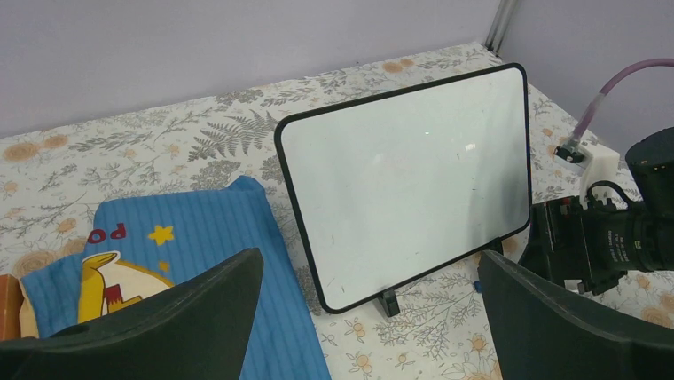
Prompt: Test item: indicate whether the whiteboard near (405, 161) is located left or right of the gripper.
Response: right

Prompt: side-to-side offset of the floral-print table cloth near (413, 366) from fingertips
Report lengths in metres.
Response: 0.040 m to the right

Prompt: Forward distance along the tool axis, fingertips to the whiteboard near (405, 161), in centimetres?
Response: 20.8 cm

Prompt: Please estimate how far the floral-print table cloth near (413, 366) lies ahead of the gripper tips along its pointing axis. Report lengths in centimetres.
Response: 5.1 cm

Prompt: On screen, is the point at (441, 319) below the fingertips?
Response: yes

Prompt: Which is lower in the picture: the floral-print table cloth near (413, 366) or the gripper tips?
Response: the floral-print table cloth near (413, 366)

